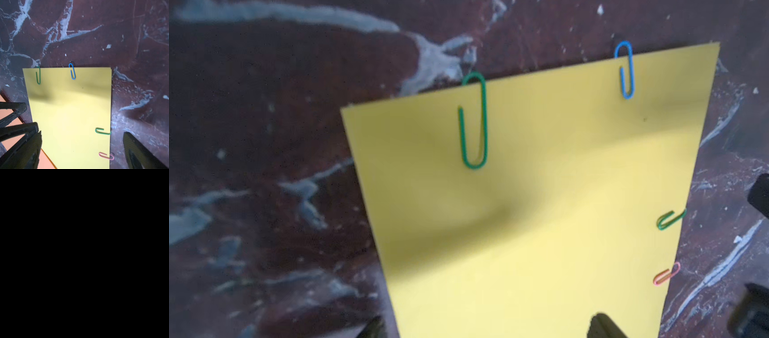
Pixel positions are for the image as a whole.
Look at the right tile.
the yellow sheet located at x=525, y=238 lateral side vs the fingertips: Right
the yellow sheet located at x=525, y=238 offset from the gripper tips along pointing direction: 3.1 cm
